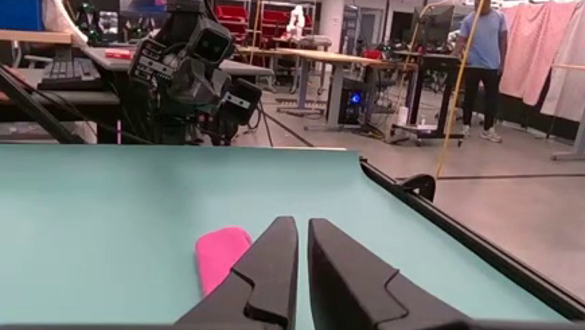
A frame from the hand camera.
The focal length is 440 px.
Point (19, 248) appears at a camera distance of 429 mm.
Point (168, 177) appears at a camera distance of 671 mm.
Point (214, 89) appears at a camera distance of 605 mm.
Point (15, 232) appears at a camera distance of 455 mm.
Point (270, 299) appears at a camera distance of 65 mm.
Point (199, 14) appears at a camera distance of 640 mm.
